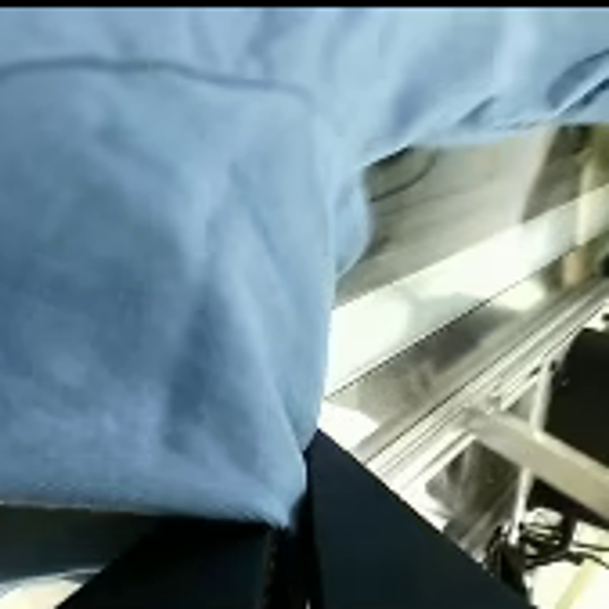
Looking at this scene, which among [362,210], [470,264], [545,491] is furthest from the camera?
[545,491]

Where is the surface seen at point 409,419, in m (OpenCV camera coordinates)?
(0.055, 0.061, 0.457)

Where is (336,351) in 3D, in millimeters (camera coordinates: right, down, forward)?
(14, 20, 365)

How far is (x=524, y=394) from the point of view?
1.878ft

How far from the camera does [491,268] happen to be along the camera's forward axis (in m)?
0.503

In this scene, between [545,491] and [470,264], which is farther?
[545,491]

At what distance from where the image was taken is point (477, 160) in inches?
17.78

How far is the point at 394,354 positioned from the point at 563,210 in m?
0.241

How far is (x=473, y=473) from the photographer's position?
1.839 feet

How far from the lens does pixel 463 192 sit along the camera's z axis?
1.470 ft

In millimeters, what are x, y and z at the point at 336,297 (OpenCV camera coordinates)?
(13, -3, 356)

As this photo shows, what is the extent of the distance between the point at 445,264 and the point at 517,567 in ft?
0.908

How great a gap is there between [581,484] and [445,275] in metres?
0.125

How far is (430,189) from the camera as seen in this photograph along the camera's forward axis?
414 mm

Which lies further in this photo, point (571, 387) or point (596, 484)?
point (571, 387)

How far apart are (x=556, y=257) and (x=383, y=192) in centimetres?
27.8

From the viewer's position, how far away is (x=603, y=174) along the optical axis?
0.667m

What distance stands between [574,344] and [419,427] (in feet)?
0.705

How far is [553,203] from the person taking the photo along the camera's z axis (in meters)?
0.575

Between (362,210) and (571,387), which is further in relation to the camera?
(571,387)

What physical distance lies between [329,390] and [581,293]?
0.394 m

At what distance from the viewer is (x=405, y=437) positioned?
449mm

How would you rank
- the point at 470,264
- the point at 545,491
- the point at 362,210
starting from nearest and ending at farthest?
the point at 362,210
the point at 470,264
the point at 545,491
